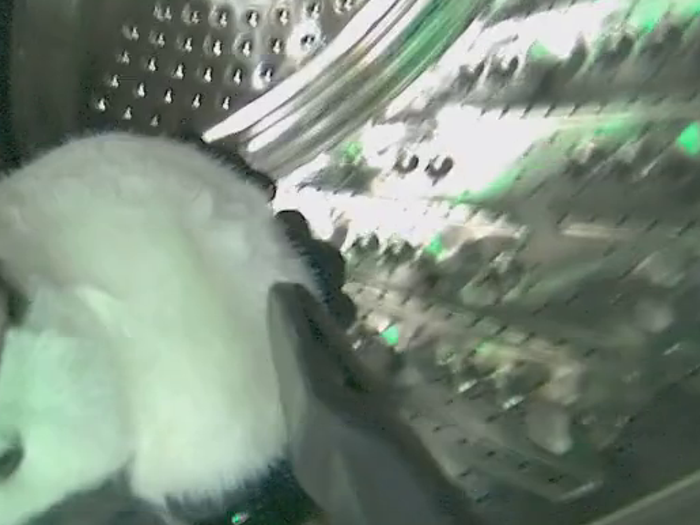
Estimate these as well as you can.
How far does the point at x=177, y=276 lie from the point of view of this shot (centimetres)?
About 18.4 cm.
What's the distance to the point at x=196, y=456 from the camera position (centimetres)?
About 17.9 cm.
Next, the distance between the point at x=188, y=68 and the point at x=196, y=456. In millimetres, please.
About 208 mm.
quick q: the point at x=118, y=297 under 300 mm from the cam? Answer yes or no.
Yes.
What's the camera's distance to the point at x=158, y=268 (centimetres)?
About 18.2 cm.
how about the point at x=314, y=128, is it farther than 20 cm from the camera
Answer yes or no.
Yes.
